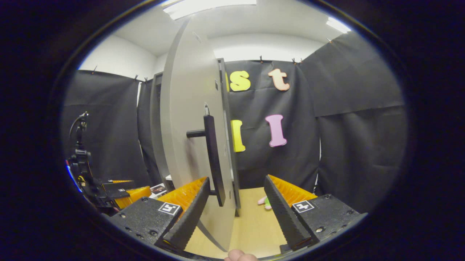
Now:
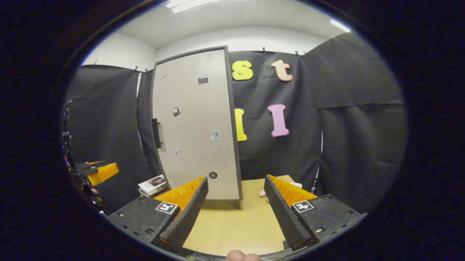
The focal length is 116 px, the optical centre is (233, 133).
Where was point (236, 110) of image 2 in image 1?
[233, 121]
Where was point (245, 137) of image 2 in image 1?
[243, 148]
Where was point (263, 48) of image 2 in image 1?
[260, 57]
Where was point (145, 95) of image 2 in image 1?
[145, 105]
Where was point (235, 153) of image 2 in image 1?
[233, 162]
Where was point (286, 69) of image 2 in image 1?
[283, 78]
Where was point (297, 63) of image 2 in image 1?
[294, 71]
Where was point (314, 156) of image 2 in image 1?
[312, 164]
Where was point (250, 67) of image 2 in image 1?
[247, 77]
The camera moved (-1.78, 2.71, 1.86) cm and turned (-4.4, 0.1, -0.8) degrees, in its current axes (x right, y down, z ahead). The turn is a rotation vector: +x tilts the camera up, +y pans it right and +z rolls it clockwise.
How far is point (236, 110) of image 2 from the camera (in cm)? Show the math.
Same point in image 1: (233, 121)
Lens distortion: small
Corrected for the turn = (233, 121) rotated by (4.4, -0.1, 0.8) degrees = (233, 112)
Parallax in x = 233 - 236 = -3 px, too small to triangulate
Depth by eye ≈ 98.7 cm
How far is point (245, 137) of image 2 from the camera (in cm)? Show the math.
Same point in image 1: (243, 148)
Lens distortion: small
Corrected for the turn = (243, 148) rotated by (4.4, -0.1, 0.8) degrees = (243, 139)
Parallax in x = 243 - 245 = -2 px, too small to triangulate
Depth by eye ≈ 99.7 cm
